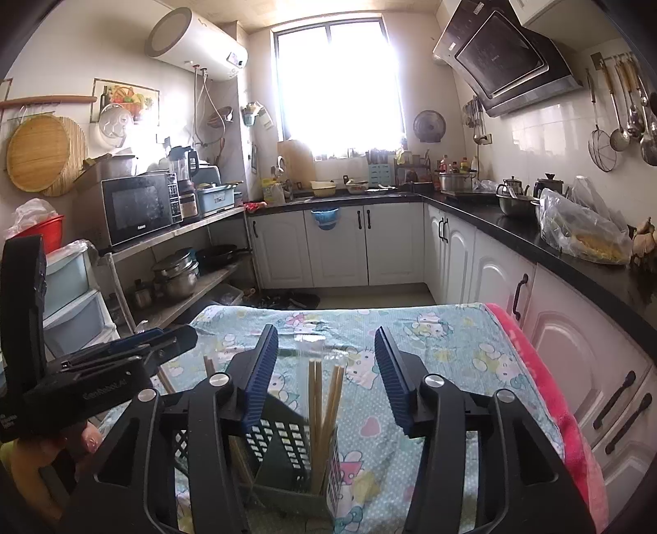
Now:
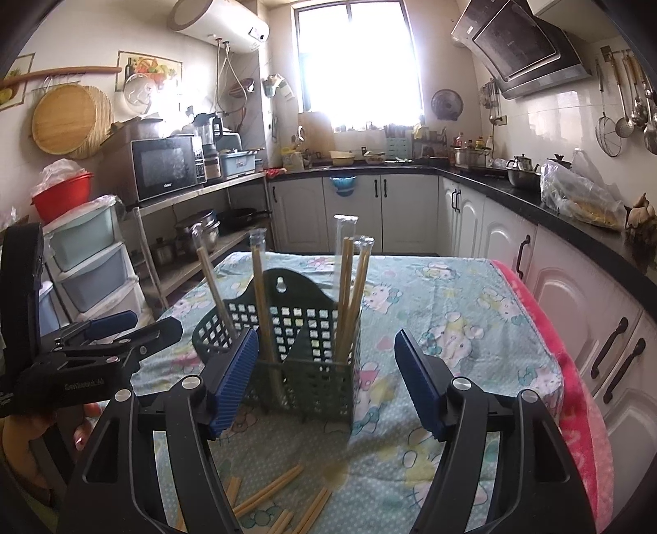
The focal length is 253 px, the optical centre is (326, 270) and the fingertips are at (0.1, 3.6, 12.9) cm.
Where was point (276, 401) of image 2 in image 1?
[252, 499]
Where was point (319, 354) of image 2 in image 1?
[296, 460]
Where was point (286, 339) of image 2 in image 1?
[256, 442]
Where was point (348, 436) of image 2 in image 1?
[331, 532]
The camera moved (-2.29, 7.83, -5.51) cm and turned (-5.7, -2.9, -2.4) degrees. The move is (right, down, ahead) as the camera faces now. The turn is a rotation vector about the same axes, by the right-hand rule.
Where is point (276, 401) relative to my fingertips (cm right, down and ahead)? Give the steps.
Same point in image 1: (252, 499)
Lens distortion: too large to triangulate
Depth by eye ≈ 26.2 cm
Right of the camera ≈ -5.9 cm
Down from the camera ≈ 15.3 cm
Offset = (right, down, depth) - fingertips = (-5.9, 15.3, 26.2) - (0.1, 3.6, 12.9) = (-6.0, 11.7, 13.3) cm
Between the fingers? no
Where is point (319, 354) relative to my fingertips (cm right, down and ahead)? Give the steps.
Same point in image 1: (296, 460)
Lens distortion: too large to triangulate
Depth by eye ≈ 30.1 cm
Right of the camera ≈ -0.8 cm
Down from the camera ≈ 10.4 cm
Offset = (right, down, depth) - fingertips = (-0.8, 10.4, 30.1) - (0.1, 3.6, 12.9) = (-0.9, 6.8, 17.2) cm
Between the fingers? no
